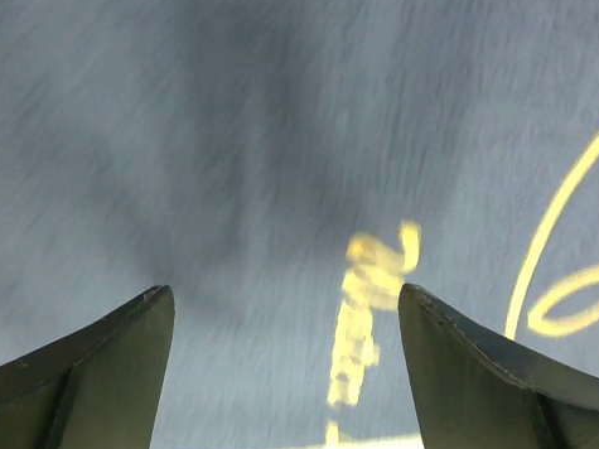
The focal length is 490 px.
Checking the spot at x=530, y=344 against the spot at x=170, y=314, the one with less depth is the spot at x=170, y=314.
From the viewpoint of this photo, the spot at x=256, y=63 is 5 in away.
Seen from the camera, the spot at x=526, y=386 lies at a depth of 3 in.
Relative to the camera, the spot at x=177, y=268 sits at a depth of 6 in.
